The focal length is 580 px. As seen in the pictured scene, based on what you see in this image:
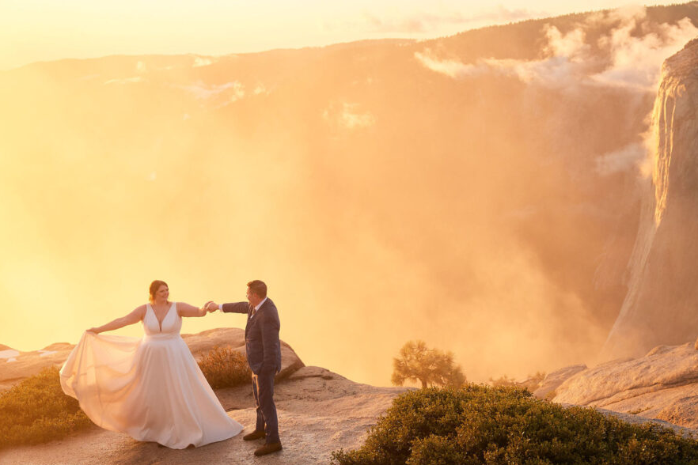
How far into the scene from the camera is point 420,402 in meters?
9.58

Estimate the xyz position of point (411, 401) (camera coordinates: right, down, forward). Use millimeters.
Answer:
(1050, 2848, 9684)

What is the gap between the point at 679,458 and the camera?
7185mm

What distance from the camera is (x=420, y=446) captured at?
7818 millimetres

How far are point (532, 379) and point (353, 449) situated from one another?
28119mm

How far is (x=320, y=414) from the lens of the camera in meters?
13.6

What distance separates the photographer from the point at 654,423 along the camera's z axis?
857 cm

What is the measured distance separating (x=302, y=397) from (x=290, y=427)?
5.93m

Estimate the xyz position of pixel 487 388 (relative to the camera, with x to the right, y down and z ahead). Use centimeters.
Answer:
(247, 278, 1017)

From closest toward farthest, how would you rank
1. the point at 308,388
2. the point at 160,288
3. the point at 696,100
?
the point at 160,288 < the point at 308,388 < the point at 696,100

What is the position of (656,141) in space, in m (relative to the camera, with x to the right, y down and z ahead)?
(27.16, -8.06, 50.19)

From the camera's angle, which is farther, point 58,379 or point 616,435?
point 58,379

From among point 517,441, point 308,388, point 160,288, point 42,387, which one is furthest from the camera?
point 308,388

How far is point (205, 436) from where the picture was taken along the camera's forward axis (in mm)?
9807

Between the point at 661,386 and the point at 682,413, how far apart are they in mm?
6227

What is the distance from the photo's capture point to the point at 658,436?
7.73 meters

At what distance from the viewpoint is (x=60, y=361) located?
64.5 feet

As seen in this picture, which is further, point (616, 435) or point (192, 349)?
point (192, 349)

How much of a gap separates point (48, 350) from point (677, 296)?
44.7 metres

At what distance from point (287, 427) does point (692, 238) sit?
150 feet

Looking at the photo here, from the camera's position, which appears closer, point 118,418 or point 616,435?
point 616,435

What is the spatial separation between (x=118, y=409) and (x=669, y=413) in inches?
399

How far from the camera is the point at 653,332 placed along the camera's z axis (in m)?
46.2
